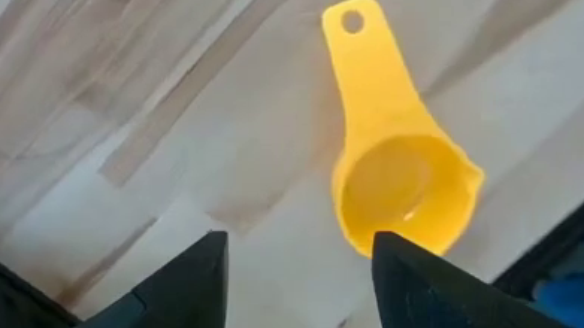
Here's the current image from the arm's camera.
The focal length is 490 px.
Prompt: Distance of the surface at (206, 184) from the lens?
Response: around 27.6cm

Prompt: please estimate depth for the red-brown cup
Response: not in this picture

